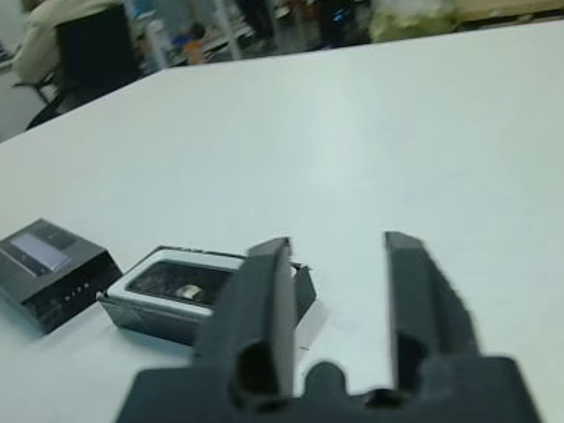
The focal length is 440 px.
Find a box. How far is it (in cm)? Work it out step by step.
Position in the image: (52, 272)
Edge pixels: (10, 301), (79, 237)
Apparent span = sqrt((79 - 10)^2 + (301 - 237)^2) = 94 px
Real span: about 5.8 cm
Distance from the camera = focal length * real span / apparent span = 440 * 5.8 / 94 = 27.1 cm
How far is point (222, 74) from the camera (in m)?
0.740
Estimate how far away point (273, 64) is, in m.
0.723
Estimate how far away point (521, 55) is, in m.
0.469
